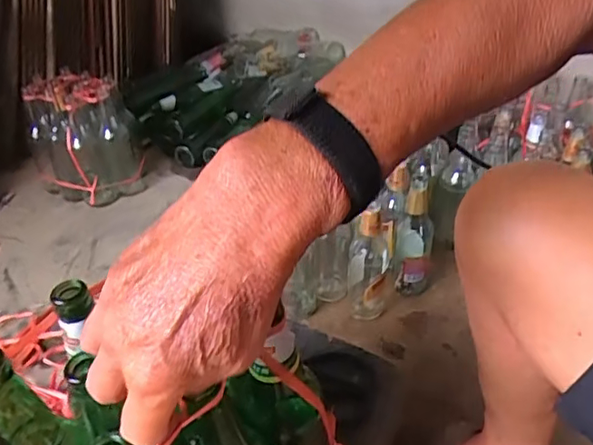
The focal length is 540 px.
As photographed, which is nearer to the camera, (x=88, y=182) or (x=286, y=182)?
(x=286, y=182)

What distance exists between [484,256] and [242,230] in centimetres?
26.8

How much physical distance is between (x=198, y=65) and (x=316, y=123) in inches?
58.14

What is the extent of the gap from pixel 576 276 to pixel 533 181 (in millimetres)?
78

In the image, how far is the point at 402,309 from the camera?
1.04 meters

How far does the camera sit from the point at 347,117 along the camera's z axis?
0.25 meters

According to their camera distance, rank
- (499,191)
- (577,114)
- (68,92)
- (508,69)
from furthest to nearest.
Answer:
(68,92)
(577,114)
(499,191)
(508,69)

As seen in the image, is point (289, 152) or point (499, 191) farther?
point (499, 191)

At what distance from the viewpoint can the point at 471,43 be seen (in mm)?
257

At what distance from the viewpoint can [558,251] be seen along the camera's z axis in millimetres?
410

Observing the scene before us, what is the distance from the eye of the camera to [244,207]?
0.804 ft

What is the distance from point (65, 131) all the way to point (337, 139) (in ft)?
3.74

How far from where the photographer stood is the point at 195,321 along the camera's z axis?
0.25 m

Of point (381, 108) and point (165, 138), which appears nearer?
point (381, 108)

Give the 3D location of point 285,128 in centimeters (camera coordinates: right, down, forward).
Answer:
(-0.5, -4.4, 25.4)

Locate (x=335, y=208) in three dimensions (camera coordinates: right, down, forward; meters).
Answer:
(0.018, -0.007, 0.251)

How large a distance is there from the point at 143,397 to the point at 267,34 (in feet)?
5.56

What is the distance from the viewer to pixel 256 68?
158.4cm

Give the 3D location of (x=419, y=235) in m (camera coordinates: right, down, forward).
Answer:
(0.226, 0.024, 0.988)

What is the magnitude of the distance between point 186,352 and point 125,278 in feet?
0.17

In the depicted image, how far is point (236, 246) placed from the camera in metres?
0.24

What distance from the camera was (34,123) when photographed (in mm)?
1257

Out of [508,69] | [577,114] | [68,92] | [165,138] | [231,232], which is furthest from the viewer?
[165,138]
